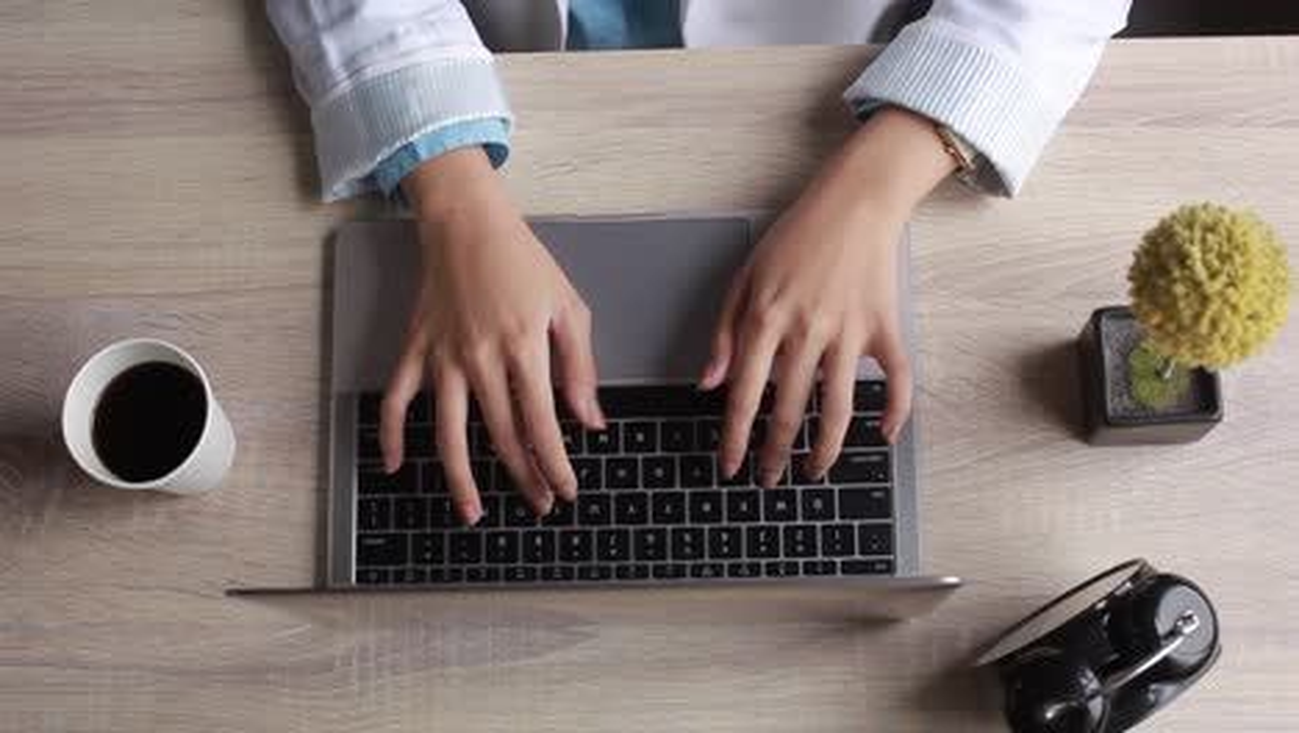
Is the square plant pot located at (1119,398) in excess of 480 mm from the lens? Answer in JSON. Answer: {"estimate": true}
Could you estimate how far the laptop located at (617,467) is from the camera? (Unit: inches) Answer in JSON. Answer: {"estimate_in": 39.4}
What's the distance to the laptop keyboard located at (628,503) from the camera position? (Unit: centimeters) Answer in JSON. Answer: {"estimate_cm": 99.6}
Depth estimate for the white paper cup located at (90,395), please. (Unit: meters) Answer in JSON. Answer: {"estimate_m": 0.963}
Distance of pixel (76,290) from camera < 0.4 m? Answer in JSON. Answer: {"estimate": false}
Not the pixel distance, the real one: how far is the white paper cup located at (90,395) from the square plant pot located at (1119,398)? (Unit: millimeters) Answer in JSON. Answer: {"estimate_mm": 514}
